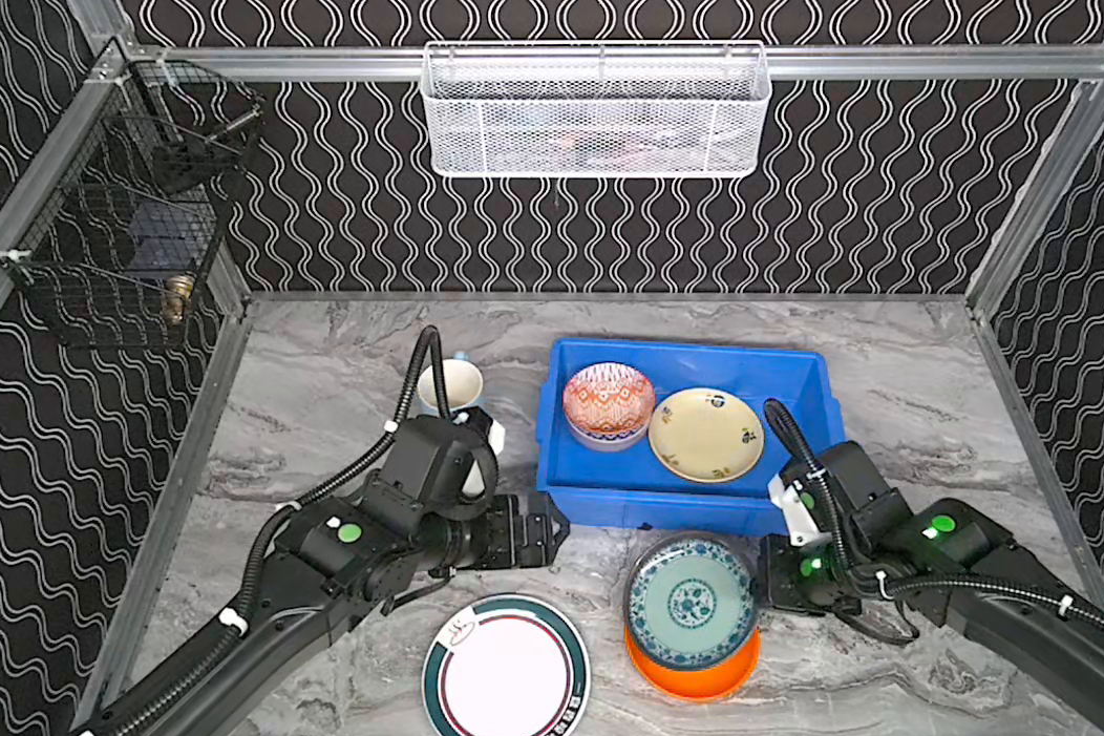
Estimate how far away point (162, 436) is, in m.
1.06
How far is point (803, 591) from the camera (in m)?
0.70
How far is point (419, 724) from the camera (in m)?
0.83
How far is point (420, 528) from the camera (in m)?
0.59
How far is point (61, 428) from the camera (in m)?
0.85
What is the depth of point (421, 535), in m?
0.61
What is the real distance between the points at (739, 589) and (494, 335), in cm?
54.0
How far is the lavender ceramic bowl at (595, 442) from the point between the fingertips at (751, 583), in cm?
26.4
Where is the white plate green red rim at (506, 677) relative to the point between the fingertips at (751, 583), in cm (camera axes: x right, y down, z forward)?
-25.7, 11.3, 4.0
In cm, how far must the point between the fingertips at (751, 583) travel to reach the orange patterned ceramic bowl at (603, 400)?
33.0
